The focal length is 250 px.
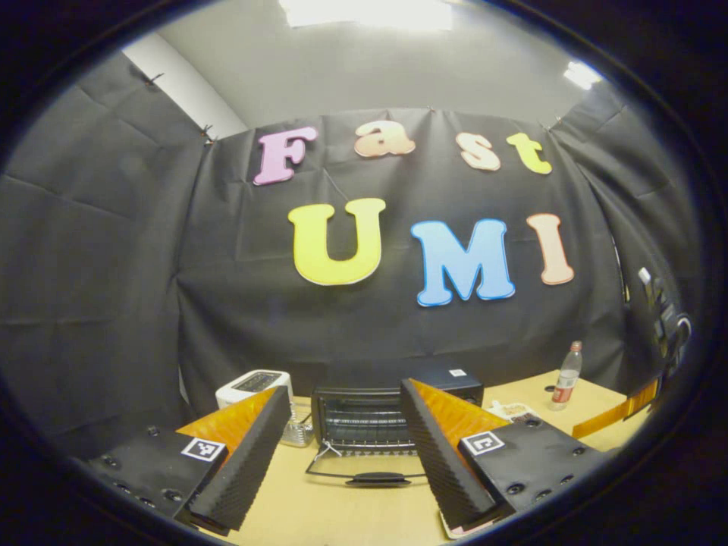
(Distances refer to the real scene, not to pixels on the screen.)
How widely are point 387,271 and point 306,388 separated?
54.0 cm

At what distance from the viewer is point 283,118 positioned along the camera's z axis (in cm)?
241.8

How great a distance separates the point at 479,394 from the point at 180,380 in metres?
1.08

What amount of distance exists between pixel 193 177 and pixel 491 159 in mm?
1474

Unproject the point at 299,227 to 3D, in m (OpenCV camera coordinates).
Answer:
(-0.237, -0.194, 0.858)

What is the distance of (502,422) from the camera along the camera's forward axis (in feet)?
0.25

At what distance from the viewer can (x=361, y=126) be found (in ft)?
3.34

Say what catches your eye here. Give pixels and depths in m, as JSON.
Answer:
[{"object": "black electric oven", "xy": [374, 415], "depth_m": 0.530}]

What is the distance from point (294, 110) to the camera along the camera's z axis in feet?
7.45

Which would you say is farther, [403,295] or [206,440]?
[403,295]

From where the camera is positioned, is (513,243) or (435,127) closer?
(513,243)

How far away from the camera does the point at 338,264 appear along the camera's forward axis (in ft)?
2.62

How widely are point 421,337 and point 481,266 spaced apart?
348mm

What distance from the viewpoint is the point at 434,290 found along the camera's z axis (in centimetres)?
77.3

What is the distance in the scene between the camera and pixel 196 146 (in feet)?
3.17

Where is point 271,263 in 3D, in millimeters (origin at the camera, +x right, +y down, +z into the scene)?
(-327, -39, 819)

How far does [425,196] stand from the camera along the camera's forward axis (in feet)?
2.85

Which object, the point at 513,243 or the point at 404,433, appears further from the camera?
the point at 513,243
